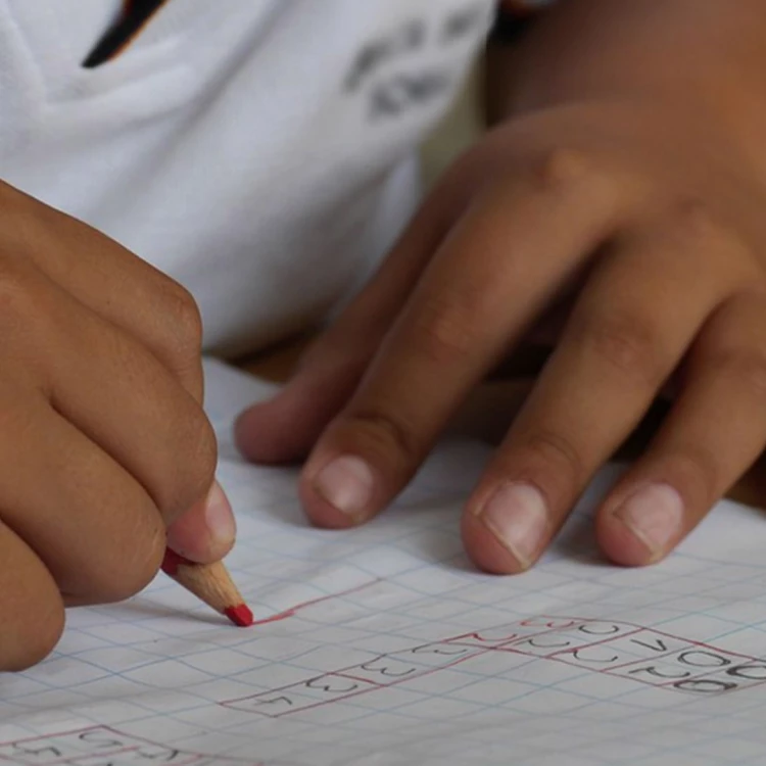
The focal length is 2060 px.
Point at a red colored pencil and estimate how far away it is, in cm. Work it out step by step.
Pixel: (209, 586)
Edge pixels: (165, 554), (252, 619)
Size in pixels = √((252 - 165)² + (619 - 554)²) = 109 px
Actual size ≈ 1.9 cm
Distance from the camera = focal length · actual size / size in pixels = 2060 · 1.9 / 109 = 35.9 cm
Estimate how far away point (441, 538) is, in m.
0.40
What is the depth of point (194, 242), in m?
0.52
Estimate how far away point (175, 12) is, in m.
0.47
